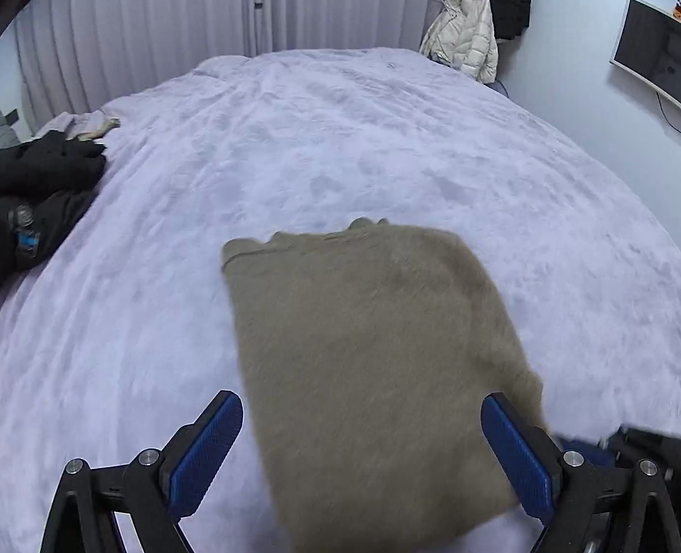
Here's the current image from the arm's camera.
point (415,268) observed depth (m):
0.25
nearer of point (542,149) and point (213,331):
point (213,331)
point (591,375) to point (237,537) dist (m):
0.34
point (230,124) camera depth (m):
0.52
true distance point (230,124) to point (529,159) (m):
0.56
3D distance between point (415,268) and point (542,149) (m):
0.48
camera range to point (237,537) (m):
0.14
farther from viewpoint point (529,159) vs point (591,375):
point (529,159)
